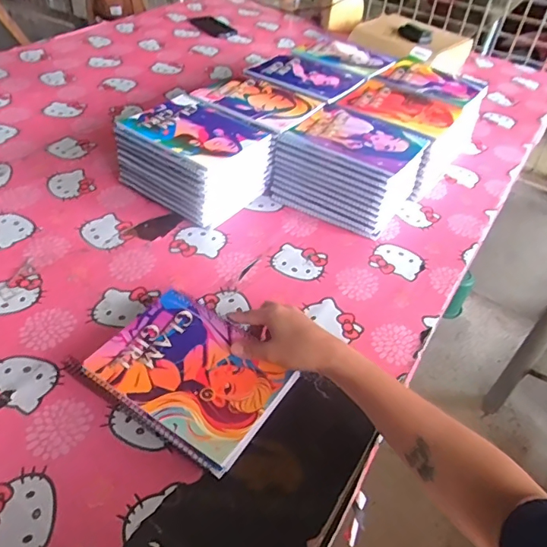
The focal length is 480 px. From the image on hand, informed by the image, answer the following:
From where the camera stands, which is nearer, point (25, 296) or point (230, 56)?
point (25, 296)

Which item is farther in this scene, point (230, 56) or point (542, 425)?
point (542, 425)

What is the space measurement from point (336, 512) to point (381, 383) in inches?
5.30

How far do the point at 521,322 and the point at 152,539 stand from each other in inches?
78.57

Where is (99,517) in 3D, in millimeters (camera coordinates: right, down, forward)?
(-163, 229, 446)

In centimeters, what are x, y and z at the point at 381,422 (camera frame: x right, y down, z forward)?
(10.7, 14.8, 47.4)

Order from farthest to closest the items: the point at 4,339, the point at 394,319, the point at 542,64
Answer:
the point at 542,64, the point at 394,319, the point at 4,339

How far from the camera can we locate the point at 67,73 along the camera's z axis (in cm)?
120.4

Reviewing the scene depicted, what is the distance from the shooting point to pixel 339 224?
2.652ft

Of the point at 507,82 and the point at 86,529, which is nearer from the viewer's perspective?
the point at 86,529

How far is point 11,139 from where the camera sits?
3.057 ft

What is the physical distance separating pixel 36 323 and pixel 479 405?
1.549 metres

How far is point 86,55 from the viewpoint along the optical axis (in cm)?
129.6

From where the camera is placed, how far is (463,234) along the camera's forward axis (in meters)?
0.829

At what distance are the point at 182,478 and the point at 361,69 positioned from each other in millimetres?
892

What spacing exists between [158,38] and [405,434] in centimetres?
139.0

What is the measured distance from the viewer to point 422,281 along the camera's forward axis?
2.375ft

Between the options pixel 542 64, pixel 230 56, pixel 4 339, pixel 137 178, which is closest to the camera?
pixel 4 339

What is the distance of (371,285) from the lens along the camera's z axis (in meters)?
0.709

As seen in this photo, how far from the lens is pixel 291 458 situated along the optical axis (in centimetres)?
50.5

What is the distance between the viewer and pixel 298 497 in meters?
0.476

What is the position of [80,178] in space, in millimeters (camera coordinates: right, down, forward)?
(-345, -171, 853)

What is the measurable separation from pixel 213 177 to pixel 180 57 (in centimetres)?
79.1
